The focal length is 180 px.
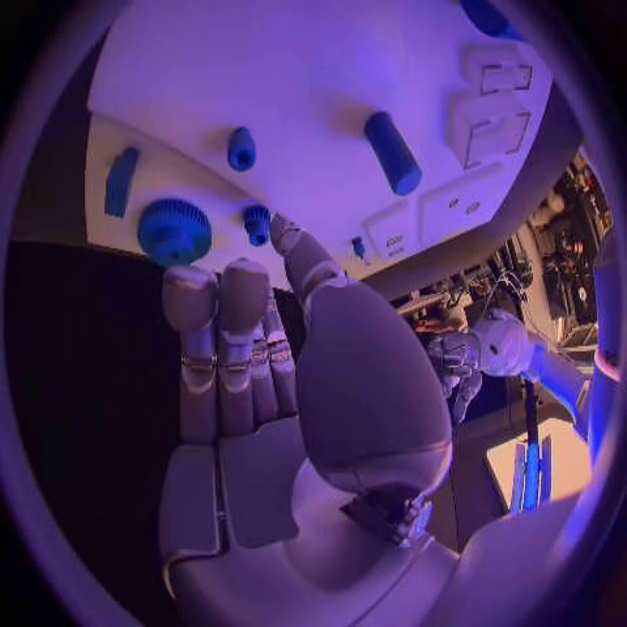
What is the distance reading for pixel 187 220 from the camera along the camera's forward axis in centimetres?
10.3

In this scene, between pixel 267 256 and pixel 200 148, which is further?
pixel 267 256

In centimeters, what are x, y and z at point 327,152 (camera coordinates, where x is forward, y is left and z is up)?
(8.7, -1.1, 7.6)

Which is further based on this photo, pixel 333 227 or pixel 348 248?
pixel 348 248

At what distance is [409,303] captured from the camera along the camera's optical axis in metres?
1.44

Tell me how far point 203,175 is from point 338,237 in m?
0.14

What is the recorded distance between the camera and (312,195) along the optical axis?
0.392 feet

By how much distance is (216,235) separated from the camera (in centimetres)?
13.9

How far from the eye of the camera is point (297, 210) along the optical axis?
13.2 centimetres

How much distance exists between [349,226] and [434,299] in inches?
59.44

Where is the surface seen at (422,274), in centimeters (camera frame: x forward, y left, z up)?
(42.0, -31.1, 8.4)

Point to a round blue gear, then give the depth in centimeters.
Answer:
(173,231), 10.1 centimeters

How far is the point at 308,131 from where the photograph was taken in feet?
0.24

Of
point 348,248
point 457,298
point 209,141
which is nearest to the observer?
point 209,141

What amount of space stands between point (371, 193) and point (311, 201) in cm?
5.2

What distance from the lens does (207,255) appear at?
0.16 metres

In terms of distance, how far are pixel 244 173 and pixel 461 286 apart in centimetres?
148.0

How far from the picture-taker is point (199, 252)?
0.13m
